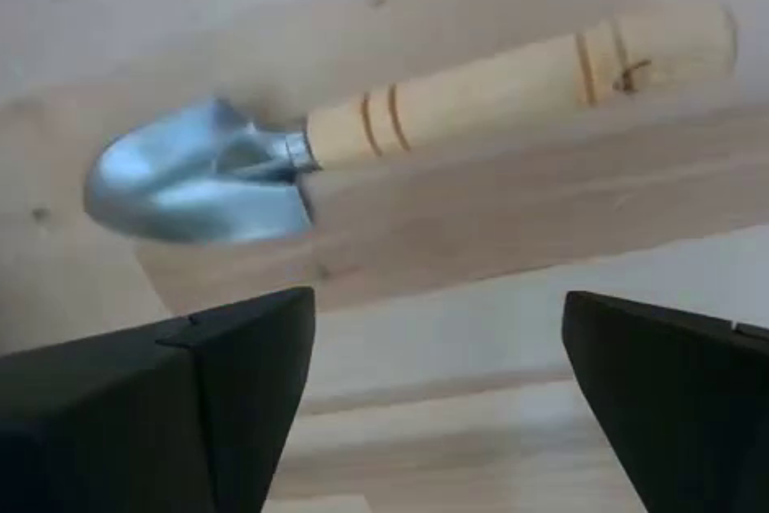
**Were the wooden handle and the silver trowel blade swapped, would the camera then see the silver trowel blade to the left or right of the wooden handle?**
Right

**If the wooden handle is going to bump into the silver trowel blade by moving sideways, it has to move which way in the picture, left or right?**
Left

